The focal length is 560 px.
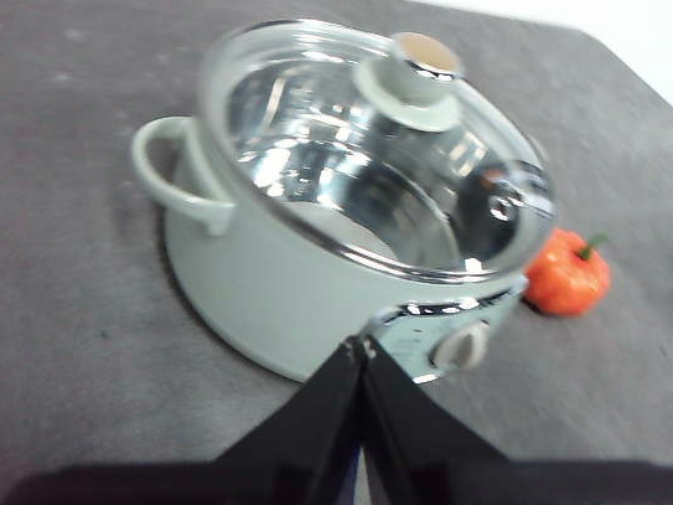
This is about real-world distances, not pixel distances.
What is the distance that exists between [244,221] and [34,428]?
0.527 feet

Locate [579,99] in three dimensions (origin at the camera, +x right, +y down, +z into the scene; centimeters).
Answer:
(38.3, -24.1, 87.2)

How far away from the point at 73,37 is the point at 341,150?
0.299 meters

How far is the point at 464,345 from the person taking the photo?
0.322 meters

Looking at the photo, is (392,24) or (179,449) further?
(392,24)

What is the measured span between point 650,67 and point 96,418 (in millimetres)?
1405

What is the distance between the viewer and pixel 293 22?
40.8cm

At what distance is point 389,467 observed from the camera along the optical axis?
3.50 inches

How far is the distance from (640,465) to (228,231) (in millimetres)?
265

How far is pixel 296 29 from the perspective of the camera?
1.339 ft

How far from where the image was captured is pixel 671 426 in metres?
0.463

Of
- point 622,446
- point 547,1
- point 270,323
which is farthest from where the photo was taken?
point 547,1

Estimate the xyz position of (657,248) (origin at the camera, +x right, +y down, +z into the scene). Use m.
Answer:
(0.375, -0.004, 0.647)

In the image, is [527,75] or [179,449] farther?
[527,75]

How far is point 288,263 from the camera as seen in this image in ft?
0.958

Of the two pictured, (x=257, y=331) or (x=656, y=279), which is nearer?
(x=257, y=331)

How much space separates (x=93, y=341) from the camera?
14.00 inches

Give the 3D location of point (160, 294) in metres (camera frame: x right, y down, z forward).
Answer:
(-0.121, 0.029, 0.393)

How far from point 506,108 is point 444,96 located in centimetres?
48.0

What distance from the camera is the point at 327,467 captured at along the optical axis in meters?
0.086

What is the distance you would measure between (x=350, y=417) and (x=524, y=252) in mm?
259

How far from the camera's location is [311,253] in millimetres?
282

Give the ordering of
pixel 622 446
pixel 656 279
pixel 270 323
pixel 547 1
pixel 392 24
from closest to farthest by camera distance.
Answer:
pixel 270 323 < pixel 622 446 < pixel 656 279 < pixel 392 24 < pixel 547 1
